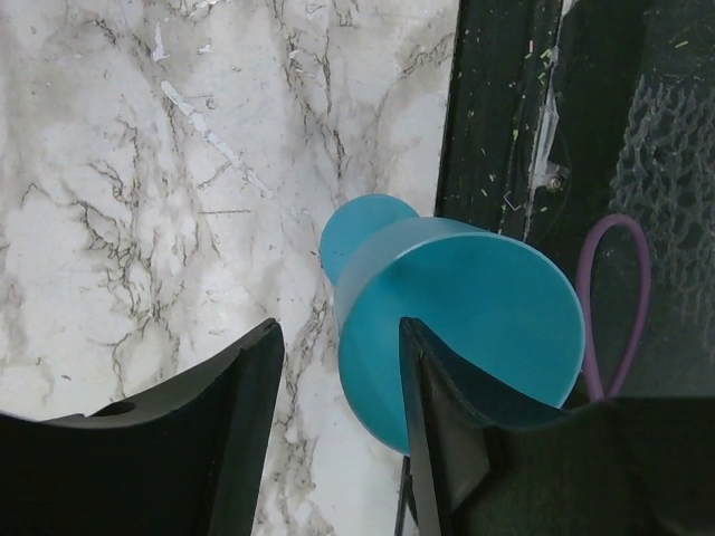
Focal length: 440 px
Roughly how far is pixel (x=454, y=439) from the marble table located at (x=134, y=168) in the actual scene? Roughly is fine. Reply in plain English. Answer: Around 0.26 m.
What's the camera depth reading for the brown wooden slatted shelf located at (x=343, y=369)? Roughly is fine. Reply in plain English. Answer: I can't tell, because I don't see any brown wooden slatted shelf.
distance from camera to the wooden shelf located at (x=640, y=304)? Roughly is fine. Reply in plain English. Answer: The camera can't see the wooden shelf from here.
